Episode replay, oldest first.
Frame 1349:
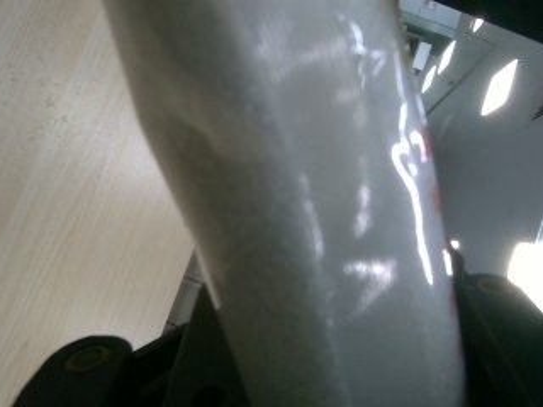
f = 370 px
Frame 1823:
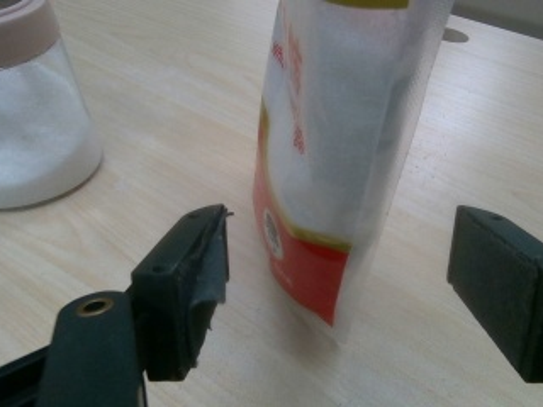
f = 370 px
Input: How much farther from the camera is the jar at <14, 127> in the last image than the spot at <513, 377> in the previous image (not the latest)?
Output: 12.9 centimeters
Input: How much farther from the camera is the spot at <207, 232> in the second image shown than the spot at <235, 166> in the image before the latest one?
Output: 2.3 centimeters
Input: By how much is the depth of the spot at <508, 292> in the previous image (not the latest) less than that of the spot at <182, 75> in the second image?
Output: 25.3 centimeters
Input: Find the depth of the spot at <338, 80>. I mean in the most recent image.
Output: about 8.2 centimeters
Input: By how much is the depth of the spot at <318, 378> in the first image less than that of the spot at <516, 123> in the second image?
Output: 22.3 centimeters
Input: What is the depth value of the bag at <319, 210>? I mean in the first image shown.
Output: about 6.1 centimeters
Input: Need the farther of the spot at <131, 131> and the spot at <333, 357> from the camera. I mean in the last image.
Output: the spot at <131, 131>
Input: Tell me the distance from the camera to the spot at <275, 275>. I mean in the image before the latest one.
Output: about 6.1 centimeters
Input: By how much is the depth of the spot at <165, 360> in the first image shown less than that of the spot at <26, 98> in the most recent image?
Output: 10.3 centimeters
